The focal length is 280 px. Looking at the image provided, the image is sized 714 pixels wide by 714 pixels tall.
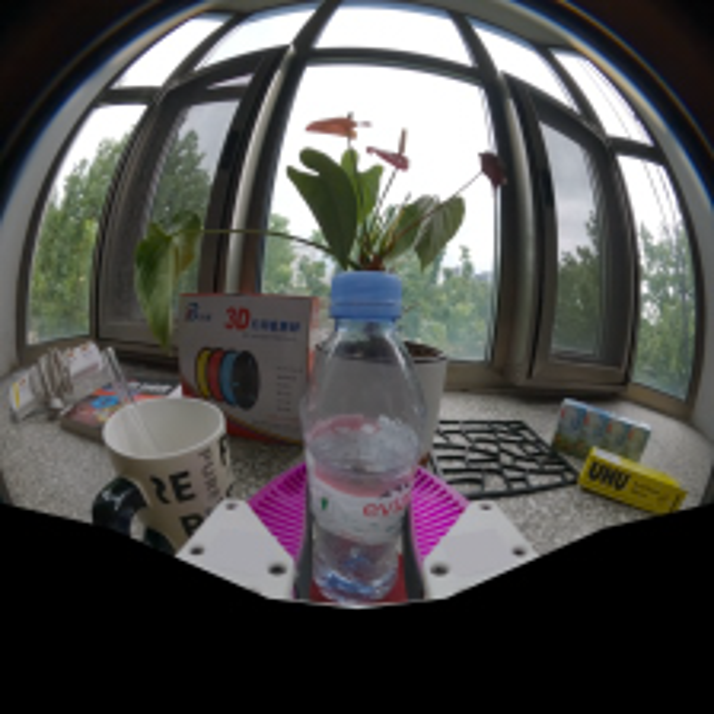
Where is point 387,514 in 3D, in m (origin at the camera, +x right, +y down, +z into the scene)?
(0.012, 0.066, 0.102)

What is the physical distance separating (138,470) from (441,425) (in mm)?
474

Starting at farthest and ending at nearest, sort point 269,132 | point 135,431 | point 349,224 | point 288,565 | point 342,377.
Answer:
point 269,132
point 349,224
point 135,431
point 342,377
point 288,565

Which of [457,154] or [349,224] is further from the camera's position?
[457,154]

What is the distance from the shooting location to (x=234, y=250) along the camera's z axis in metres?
0.58

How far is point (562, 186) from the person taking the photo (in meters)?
0.57

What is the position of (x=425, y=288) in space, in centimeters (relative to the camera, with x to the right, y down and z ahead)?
(17.5, -17.4, 68.9)

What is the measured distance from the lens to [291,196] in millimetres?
634

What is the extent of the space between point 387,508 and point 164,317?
1.259 ft

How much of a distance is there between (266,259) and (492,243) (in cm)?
61.6

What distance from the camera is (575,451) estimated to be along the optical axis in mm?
341

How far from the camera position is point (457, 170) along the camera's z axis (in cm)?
61.6

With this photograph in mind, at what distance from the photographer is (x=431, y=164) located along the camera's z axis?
613 mm

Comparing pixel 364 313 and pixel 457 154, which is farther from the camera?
pixel 457 154

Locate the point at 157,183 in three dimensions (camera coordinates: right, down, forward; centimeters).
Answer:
(-67.3, -58.2, 59.9)

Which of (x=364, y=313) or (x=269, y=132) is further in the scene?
(x=269, y=132)

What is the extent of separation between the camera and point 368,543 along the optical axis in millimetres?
107

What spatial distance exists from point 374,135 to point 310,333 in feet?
2.12

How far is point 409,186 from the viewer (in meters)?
0.63

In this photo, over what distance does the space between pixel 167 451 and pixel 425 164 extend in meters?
0.82

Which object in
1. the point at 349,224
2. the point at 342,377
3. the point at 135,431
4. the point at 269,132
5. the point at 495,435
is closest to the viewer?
the point at 342,377

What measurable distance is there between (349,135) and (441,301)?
0.48 m

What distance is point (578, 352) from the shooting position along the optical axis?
69.8 centimetres
